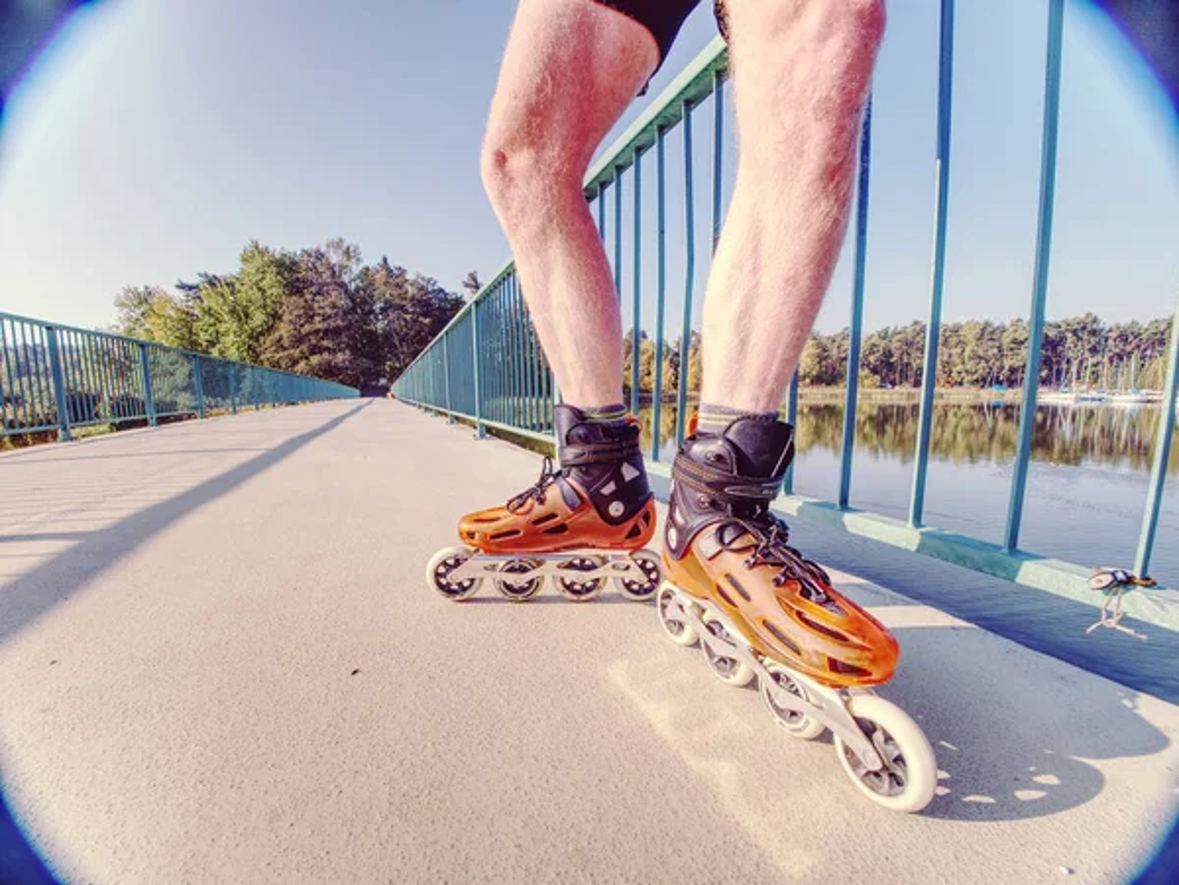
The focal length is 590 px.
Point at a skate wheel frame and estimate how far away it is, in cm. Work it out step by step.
Position in the image: (816, 708)
Edge pixels: (657, 600), (934, 789)
Span in pixels = √((934 − 657)² + (789 − 600)²) = 335 px
Actual span ≈ 23.7 cm
Distance from the camera = focal length × actual span ÷ span in pixels = 590 × 23.7 ÷ 335 = 41.7 cm
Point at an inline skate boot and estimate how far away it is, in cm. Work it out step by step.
Position in the image: (783, 612)
Edge pixels: (680, 447), (908, 809)
Span in pixels = √((908 − 680)² + (809 − 447)²) = 428 px
Actual span ≈ 35.9 cm
Distance from the camera = focal length × actual span ÷ span in pixels = 590 × 35.9 ÷ 428 = 49.5 cm
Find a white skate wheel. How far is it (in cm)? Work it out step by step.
Position in the image: (895, 752)
Edge pixels: (859, 695), (918, 811)
Span in pixels = √((918 − 859)² + (811 − 695)²) = 130 px
Actual span ≈ 8.8 cm
Distance from the camera = focal length × actual span ÷ span in pixels = 590 × 8.8 ÷ 130 = 39.9 cm
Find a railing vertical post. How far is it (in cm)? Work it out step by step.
Position in the image: (855, 301)
Edge pixels: (843, 506), (871, 97)
Span in pixels = √((871 − 843)² + (506 − 97)²) = 410 px
Actual span ≈ 58.5 cm
Distance from the camera = focal length × actual span ÷ span in pixels = 590 × 58.5 ÷ 410 = 84.2 cm
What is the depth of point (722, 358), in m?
0.587
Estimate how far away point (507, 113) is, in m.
0.758
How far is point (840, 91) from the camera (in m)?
0.535
